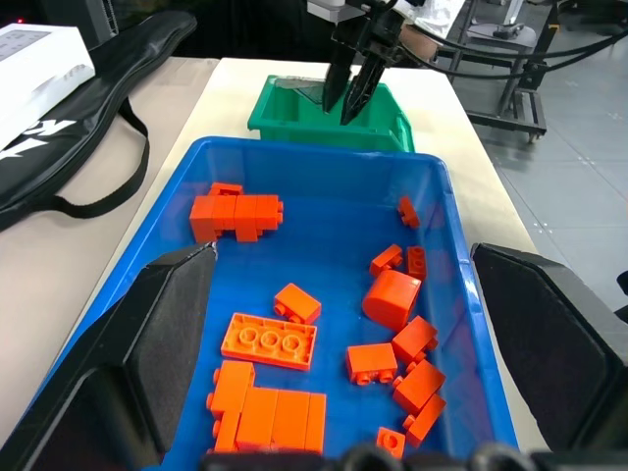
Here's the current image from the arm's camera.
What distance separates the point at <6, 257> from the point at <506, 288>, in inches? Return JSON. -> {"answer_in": 14.4}
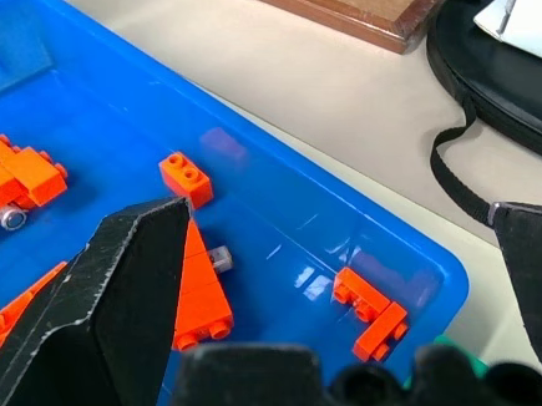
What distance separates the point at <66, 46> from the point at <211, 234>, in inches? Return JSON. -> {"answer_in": 5.9}
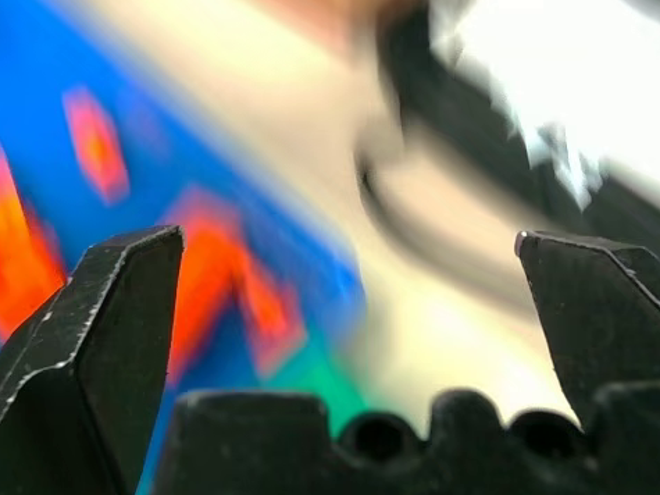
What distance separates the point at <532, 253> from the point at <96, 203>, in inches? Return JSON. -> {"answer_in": 9.1}
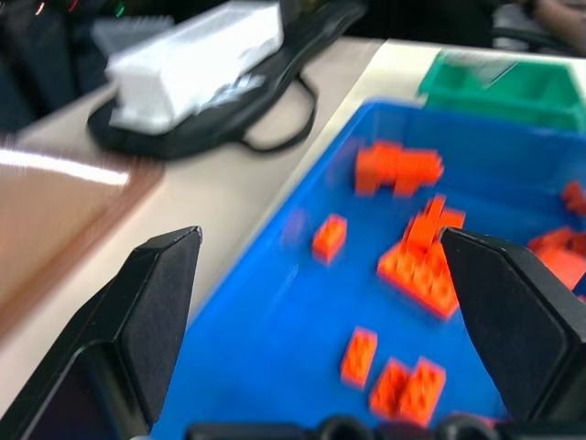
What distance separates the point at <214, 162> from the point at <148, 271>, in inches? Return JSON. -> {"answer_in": 12.9}
